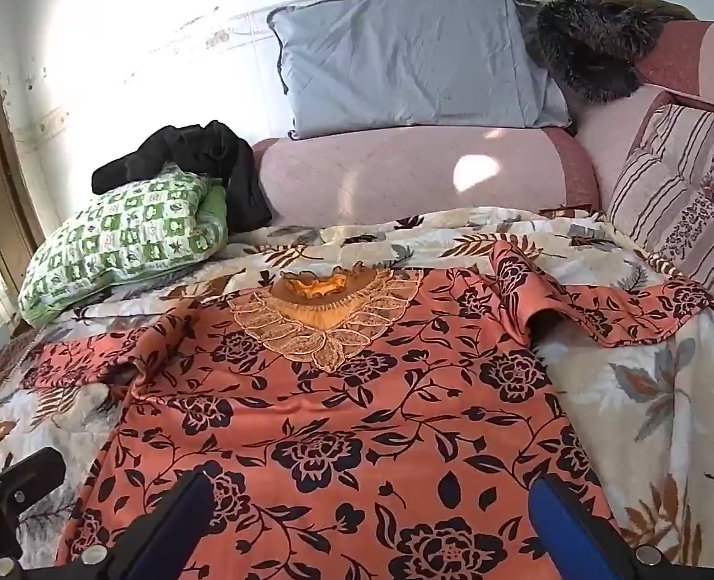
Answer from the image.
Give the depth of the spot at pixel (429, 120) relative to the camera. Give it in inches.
Roughly 30 inches from the viewpoint.

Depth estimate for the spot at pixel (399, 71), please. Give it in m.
That's 0.75 meters.

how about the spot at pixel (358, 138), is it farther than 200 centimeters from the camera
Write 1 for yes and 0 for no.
0

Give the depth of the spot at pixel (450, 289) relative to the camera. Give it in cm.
The camera is 52 centimeters from the spot at pixel (450, 289).

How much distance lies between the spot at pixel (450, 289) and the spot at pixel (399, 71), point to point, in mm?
~543 millimeters

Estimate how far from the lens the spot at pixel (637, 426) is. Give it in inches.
Estimated at 11 inches.

